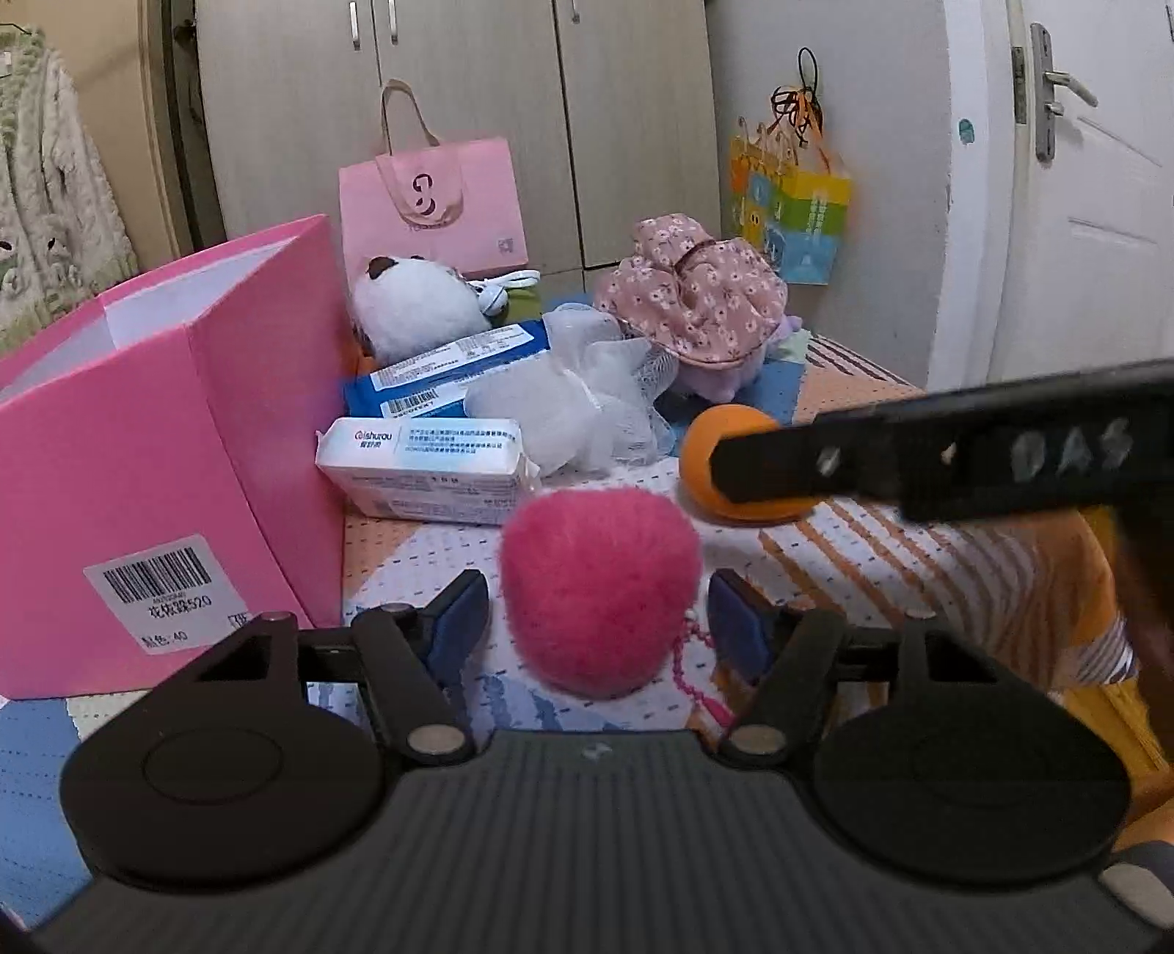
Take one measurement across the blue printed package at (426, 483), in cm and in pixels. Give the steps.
Actual span: about 3.9 cm
Edges: (426, 520), (428, 419)
Apparent span = sqrt((428 - 426)^2 + (520 - 419)^2) = 101 px
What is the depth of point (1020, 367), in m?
0.666
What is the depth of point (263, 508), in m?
0.125
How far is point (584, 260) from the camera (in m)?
1.079
